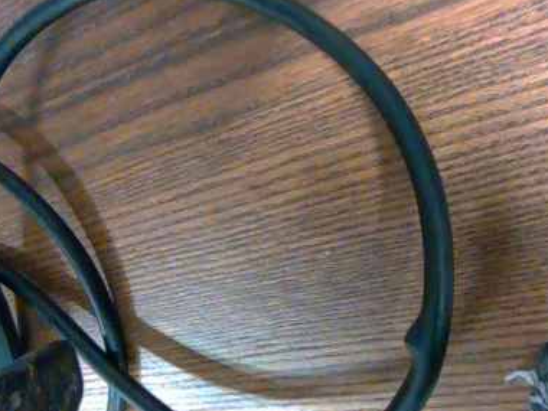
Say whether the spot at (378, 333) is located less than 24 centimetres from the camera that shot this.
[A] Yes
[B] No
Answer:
A
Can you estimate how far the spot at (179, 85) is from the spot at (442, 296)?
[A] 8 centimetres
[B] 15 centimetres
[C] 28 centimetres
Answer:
A
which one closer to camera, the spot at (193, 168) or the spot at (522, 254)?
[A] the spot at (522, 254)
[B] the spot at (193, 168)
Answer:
A
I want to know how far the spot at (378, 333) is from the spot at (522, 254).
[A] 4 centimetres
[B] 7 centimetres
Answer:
A
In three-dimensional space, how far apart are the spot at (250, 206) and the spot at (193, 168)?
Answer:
2 centimetres
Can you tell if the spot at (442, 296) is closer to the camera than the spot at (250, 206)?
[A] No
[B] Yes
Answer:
B
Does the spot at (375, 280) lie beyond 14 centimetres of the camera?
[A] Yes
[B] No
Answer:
B
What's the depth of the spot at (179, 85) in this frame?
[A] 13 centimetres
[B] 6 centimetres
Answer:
A
